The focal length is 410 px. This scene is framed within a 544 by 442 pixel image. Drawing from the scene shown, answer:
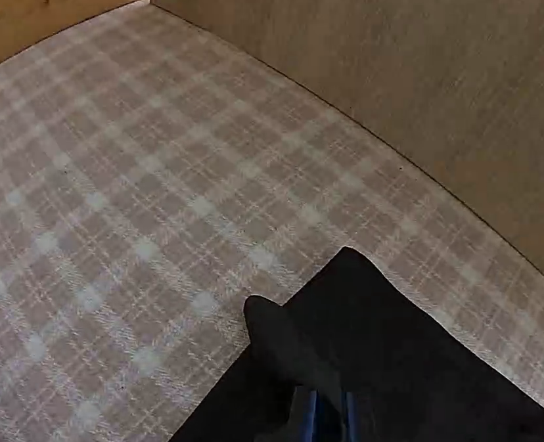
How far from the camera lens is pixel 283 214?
0.742 ft

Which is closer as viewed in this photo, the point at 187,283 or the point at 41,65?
the point at 187,283

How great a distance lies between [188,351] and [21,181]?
0.171 m

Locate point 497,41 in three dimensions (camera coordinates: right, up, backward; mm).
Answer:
(119, 107, -187)

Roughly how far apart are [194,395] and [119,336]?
4.7 centimetres

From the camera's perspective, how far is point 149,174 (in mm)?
240

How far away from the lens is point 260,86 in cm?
29.5

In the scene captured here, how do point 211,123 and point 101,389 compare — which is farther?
point 211,123

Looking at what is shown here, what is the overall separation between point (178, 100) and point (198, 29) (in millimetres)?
113

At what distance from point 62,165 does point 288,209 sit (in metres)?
0.155

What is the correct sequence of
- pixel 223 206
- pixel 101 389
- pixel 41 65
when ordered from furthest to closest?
pixel 41 65 > pixel 223 206 > pixel 101 389

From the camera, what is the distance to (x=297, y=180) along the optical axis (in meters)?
0.240

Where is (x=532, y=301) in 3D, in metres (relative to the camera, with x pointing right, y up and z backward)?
(0.154, -0.043, -0.203)

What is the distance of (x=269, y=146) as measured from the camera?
257 millimetres

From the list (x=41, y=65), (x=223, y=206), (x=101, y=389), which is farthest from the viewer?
(x=41, y=65)

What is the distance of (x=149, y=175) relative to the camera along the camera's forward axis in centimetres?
24.0

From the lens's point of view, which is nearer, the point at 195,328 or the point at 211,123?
the point at 195,328

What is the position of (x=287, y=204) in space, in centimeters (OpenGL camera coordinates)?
(0.9, 0.9, -23.0)

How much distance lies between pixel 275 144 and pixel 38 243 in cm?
15.7

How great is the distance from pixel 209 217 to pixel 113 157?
0.275 ft

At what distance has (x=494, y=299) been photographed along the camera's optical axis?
0.663 ft

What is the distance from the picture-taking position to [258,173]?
0.797 feet

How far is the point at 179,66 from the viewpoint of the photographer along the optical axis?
309mm
